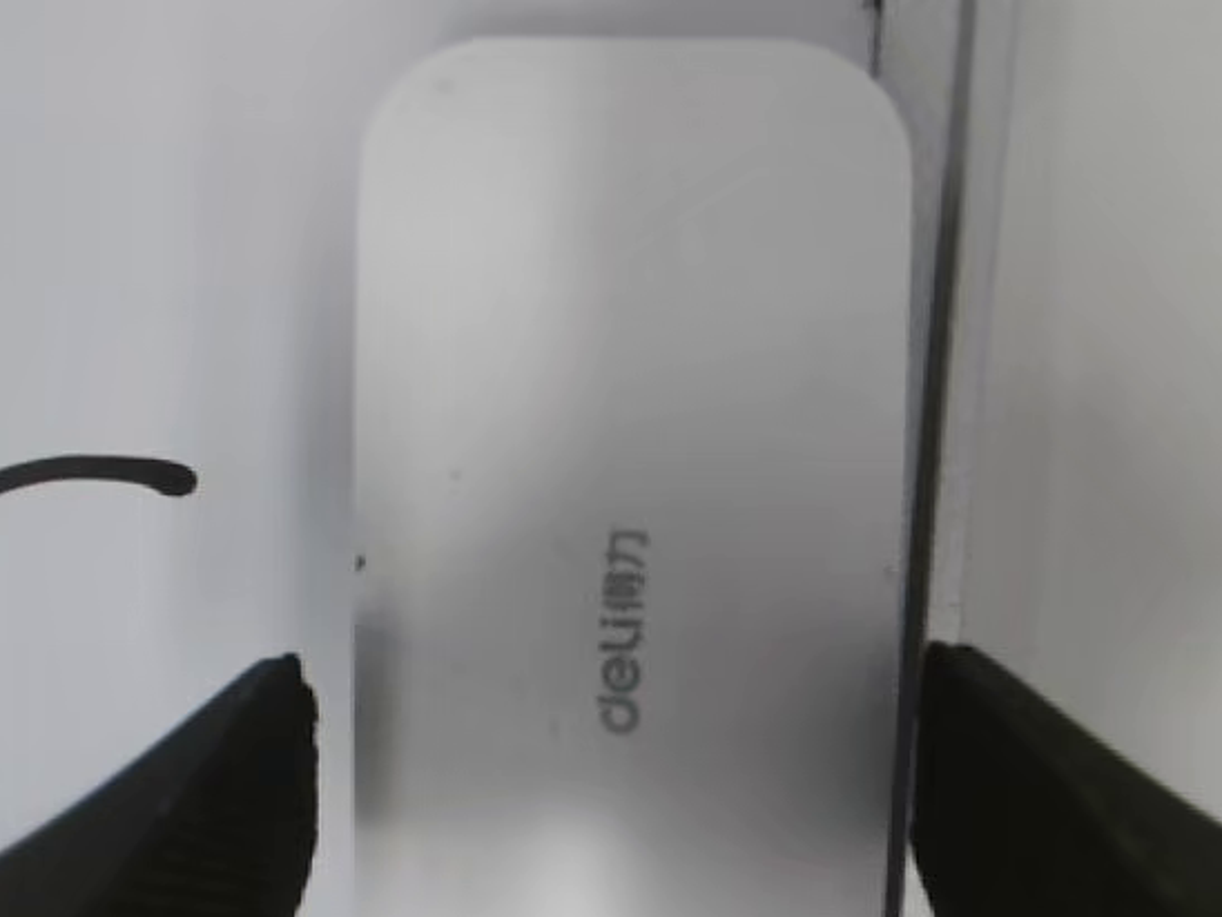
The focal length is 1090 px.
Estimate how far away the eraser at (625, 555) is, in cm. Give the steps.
Real size ≈ 6.4 cm
Opposite edges: (363, 552), (902, 559)
Apparent size = √((902 - 363)² + (559 - 552)²) = 539 px
Depth = focal length · real size / apparent size = 1090 · 6.4 / 539 = 12.9 cm
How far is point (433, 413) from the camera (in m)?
0.129
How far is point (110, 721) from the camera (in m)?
0.166
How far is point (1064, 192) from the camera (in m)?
0.160
